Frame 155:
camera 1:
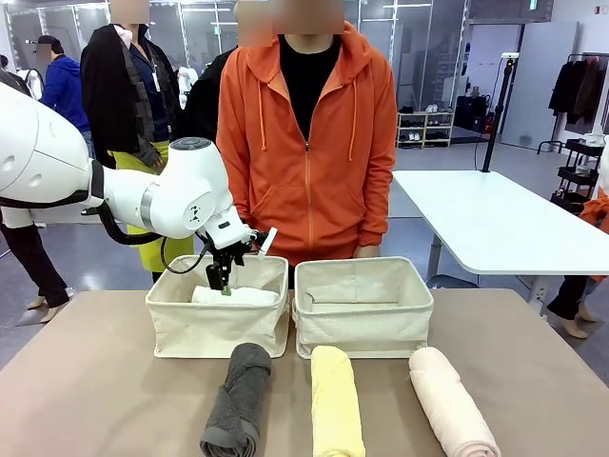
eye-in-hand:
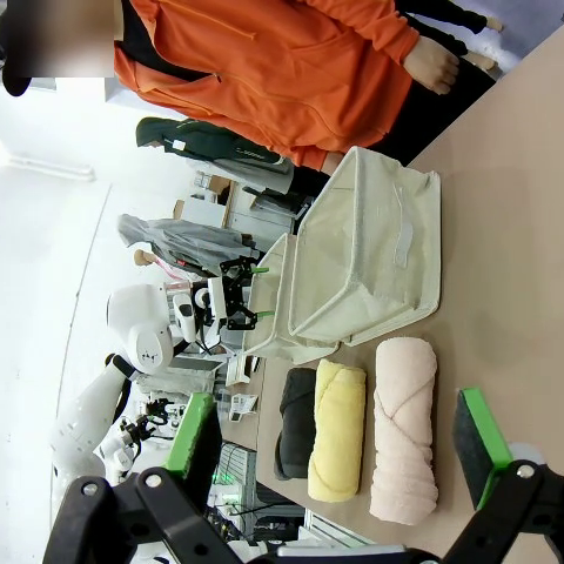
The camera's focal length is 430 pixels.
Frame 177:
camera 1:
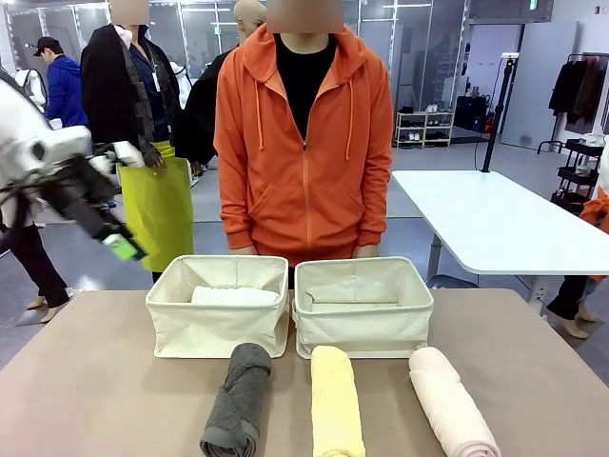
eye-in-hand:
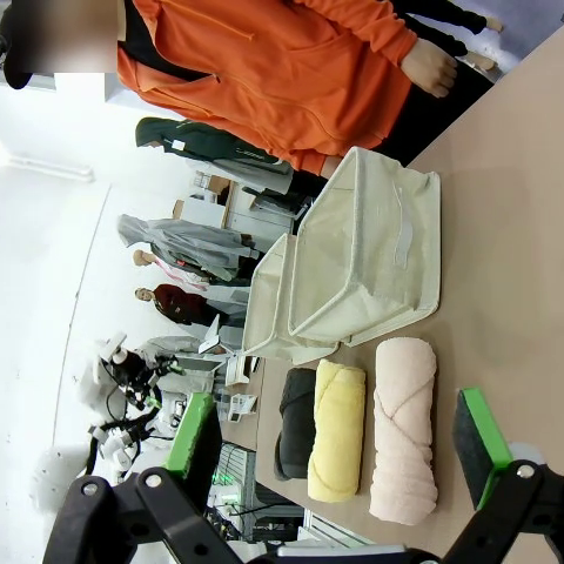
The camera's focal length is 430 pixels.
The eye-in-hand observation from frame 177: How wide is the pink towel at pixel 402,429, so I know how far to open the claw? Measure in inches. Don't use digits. three inches
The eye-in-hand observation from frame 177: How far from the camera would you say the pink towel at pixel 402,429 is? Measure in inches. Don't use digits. eighteen inches
